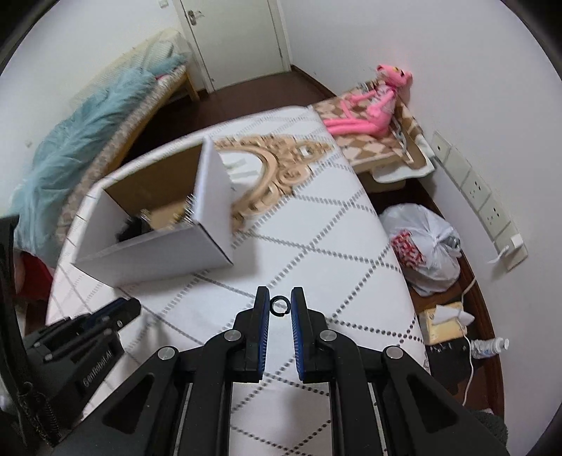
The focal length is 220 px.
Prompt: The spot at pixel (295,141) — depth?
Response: 28.6 centimetres

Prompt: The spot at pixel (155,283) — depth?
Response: 20.5 centimetres

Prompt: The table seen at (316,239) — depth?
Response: 19.9 centimetres

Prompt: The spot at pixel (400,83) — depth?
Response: 47.9 centimetres

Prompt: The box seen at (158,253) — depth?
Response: 16.3 centimetres

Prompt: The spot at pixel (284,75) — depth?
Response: 180.3 centimetres

